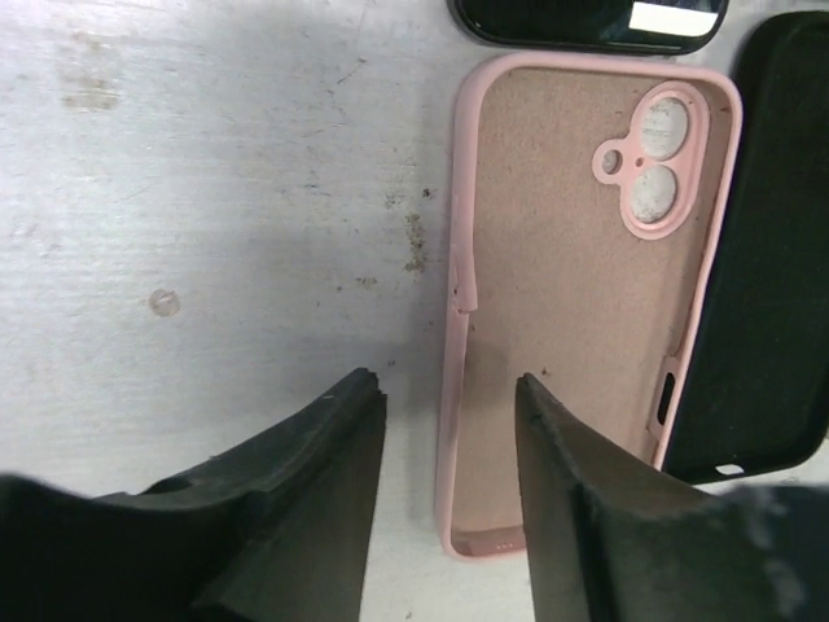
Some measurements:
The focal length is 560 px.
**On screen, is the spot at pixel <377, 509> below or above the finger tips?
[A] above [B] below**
[B]

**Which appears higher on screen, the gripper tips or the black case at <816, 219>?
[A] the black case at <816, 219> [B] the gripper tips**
[A]

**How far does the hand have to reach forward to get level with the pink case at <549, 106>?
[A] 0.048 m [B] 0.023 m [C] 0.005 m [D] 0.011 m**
[A]

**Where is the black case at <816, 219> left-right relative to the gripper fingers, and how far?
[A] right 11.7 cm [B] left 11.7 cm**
[A]

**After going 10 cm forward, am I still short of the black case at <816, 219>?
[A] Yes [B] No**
[B]

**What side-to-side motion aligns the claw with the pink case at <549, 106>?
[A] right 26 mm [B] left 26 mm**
[A]

